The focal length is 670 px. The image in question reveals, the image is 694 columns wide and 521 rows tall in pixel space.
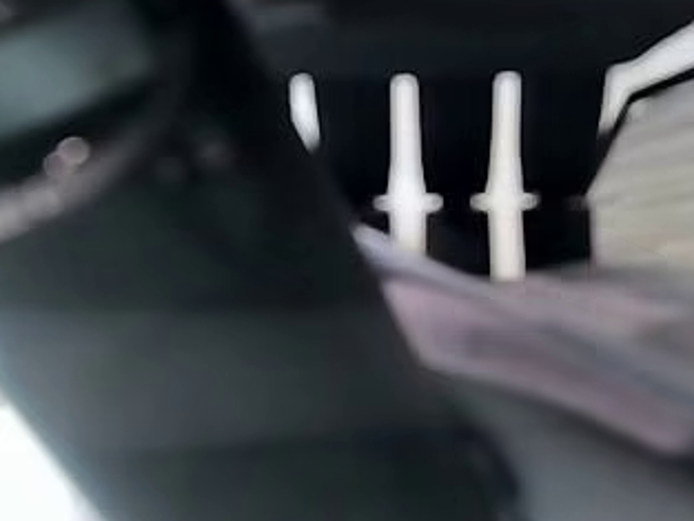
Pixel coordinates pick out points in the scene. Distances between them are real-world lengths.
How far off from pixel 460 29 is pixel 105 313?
0.166 feet

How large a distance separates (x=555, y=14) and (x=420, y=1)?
0.02 meters

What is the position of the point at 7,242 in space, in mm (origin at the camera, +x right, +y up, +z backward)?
(-31, 2, -67)

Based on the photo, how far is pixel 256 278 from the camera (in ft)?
0.23

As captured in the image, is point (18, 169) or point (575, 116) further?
point (575, 116)

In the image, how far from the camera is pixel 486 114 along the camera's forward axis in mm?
119

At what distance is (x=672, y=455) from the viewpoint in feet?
0.24

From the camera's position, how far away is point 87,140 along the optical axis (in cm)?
6.7

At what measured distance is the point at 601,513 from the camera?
0.244 ft

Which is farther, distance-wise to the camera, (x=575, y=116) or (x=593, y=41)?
(x=575, y=116)

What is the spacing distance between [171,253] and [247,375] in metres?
0.01

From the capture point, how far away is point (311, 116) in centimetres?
12.7

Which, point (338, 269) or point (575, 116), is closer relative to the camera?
point (338, 269)

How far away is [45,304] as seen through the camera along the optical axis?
2.74 inches

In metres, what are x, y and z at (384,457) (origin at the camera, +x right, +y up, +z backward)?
(0.004, -0.021, -0.074)

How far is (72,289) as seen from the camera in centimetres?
6.9

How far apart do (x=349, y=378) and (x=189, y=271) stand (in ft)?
0.06

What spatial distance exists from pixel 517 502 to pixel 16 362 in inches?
2.18

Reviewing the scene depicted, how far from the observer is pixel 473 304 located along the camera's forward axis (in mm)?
93

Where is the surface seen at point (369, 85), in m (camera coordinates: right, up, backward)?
(0.004, 0.032, -0.122)

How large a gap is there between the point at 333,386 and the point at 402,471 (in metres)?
0.01
